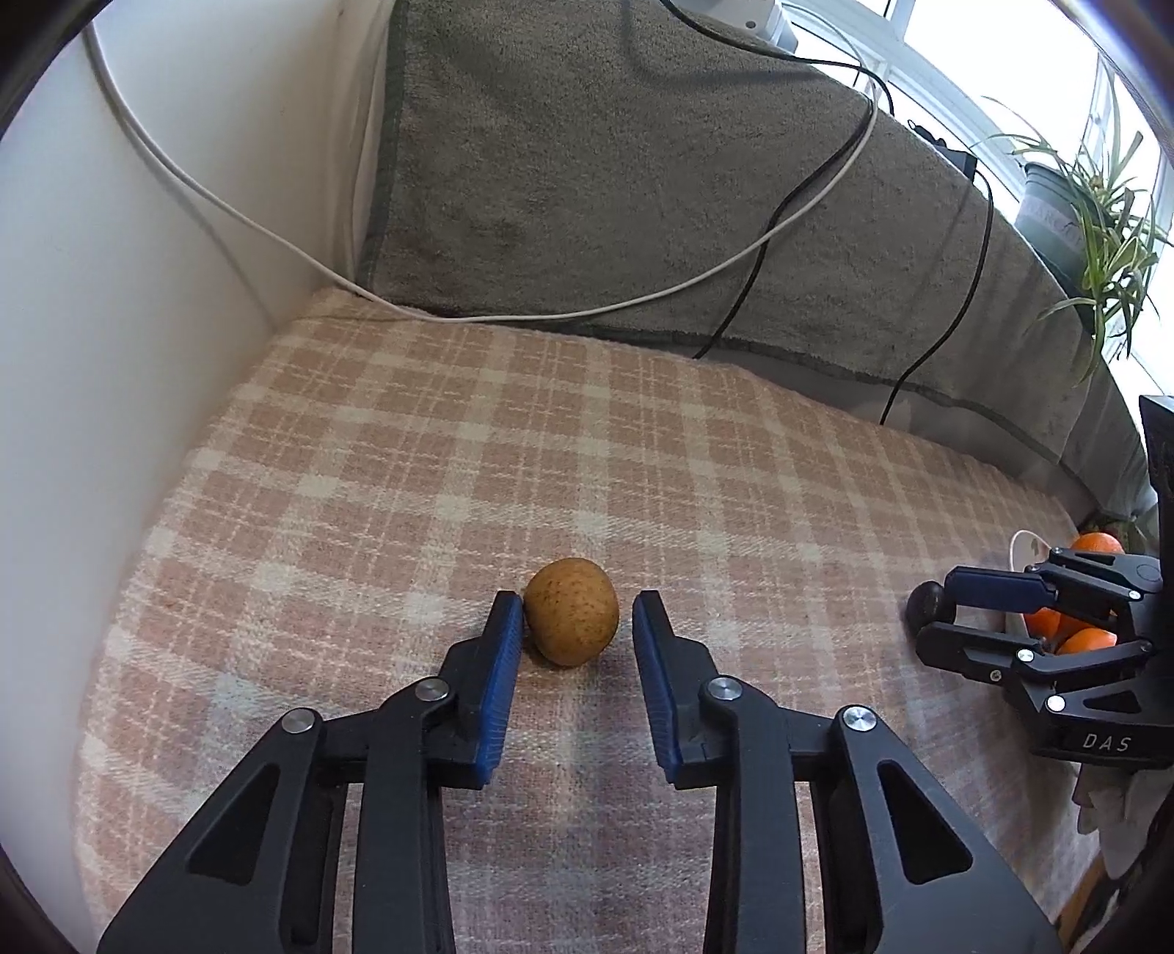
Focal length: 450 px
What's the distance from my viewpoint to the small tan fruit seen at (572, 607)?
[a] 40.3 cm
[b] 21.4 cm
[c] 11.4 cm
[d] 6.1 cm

[c] 11.4 cm

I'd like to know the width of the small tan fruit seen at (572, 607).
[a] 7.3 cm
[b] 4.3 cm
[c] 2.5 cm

[c] 2.5 cm

